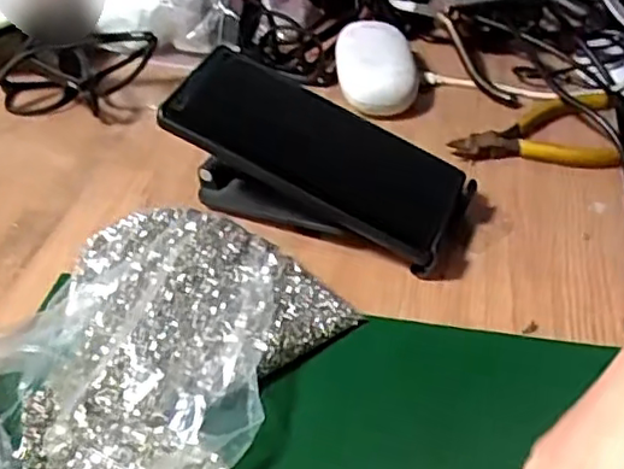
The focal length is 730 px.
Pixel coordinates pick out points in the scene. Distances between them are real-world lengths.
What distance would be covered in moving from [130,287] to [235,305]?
0.169 feet

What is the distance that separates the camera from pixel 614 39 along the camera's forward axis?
0.544 metres

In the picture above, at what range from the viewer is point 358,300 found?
386 mm

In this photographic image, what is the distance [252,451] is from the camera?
317mm

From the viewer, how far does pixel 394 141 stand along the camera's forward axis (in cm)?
43.2

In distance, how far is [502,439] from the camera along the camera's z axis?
12.36 inches

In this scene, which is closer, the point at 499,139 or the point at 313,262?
the point at 313,262

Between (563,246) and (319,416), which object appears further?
(563,246)

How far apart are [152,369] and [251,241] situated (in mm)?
87

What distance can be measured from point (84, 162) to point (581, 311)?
1.064ft

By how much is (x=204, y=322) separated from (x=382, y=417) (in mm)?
94

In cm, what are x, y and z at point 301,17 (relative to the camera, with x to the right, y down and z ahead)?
(-0.8, -18.3, 62.8)

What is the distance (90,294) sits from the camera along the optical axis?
354 millimetres

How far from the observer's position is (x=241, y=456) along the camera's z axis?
31.5 cm

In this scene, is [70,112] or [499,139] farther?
[70,112]

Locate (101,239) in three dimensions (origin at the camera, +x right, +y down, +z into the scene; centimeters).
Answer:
(-10.4, 0.3, 37.0)

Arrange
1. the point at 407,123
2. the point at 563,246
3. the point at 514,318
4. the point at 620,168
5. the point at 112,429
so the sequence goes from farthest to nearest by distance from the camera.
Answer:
the point at 407,123 → the point at 620,168 → the point at 563,246 → the point at 514,318 → the point at 112,429

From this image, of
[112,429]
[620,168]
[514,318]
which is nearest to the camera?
[112,429]

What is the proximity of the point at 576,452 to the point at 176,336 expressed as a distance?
0.634ft

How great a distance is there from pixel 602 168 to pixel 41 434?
1.164ft

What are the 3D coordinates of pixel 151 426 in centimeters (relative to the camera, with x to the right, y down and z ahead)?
(-6.9, 8.2, 31.7)

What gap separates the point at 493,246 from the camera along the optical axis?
1.350 ft

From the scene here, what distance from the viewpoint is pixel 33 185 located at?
1.550ft
